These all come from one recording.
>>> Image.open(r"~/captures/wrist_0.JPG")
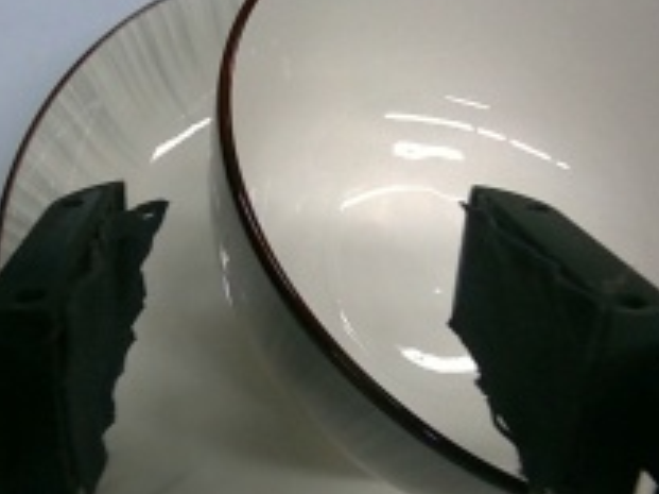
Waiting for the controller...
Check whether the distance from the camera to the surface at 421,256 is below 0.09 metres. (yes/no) no
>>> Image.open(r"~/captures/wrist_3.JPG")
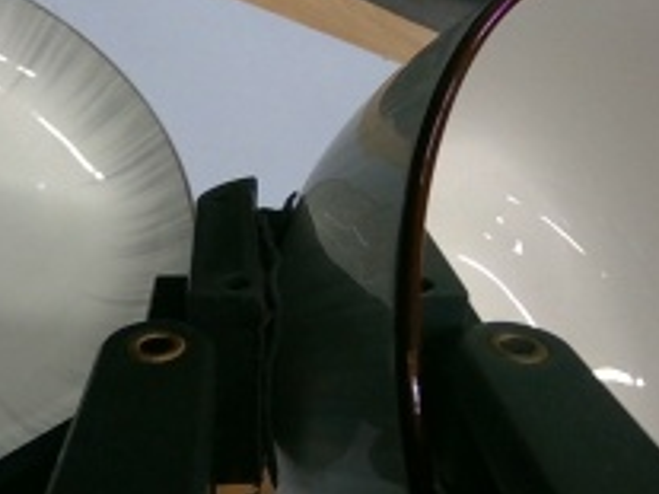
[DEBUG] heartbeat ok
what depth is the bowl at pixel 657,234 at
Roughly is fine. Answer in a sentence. It's 0.19 metres away.
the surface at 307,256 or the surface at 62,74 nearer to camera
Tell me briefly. The surface at 307,256, I think.
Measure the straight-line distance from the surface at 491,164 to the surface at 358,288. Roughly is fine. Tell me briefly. Somewhere around 0.10 metres.
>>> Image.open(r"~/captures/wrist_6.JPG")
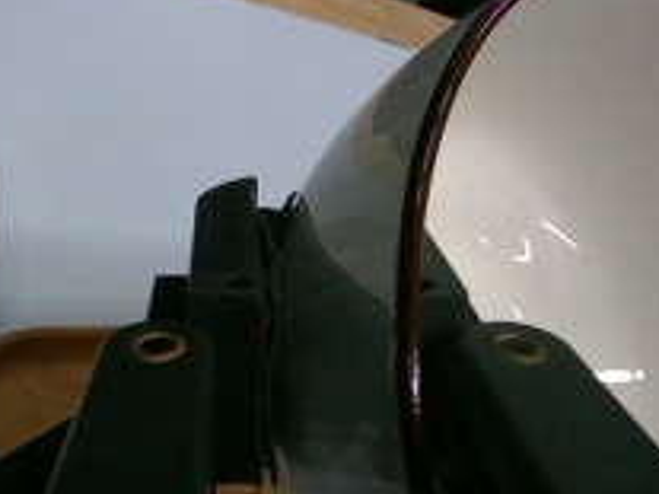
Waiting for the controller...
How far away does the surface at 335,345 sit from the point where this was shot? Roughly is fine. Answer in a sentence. It's 0.08 metres away.
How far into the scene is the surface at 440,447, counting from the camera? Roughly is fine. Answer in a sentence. The depth is 0.08 metres.
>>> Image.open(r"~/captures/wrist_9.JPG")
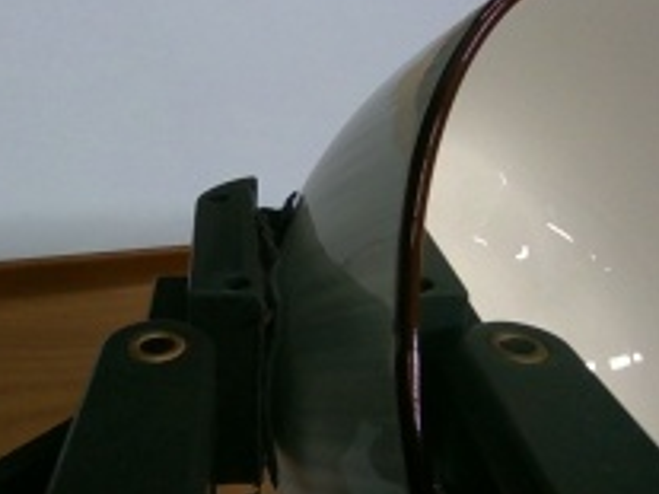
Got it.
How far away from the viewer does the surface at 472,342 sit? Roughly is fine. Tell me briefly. About 0.08 metres.
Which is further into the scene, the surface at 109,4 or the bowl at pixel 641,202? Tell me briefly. the surface at 109,4
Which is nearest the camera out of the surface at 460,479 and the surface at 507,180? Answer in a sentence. It looks like the surface at 460,479 is nearer.
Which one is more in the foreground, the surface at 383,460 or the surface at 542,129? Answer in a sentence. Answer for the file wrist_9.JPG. The surface at 383,460 is closer to the camera.
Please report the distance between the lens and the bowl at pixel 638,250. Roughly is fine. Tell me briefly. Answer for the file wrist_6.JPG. Approximately 0.18 metres.
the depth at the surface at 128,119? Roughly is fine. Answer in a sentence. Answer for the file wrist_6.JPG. I'd estimate 0.29 metres.
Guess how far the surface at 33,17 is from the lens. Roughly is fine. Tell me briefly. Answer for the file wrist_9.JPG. About 0.26 metres from the camera.
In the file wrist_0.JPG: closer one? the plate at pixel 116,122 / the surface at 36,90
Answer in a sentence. That would be the plate at pixel 116,122.
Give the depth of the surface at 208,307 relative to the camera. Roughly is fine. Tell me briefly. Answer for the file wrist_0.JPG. Around 0.15 metres.
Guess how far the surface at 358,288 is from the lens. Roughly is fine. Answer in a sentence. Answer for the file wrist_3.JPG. The surface at 358,288 sits about 0.08 metres away.
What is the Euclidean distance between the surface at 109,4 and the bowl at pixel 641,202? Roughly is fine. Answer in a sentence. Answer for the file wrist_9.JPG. It's about 0.22 metres.
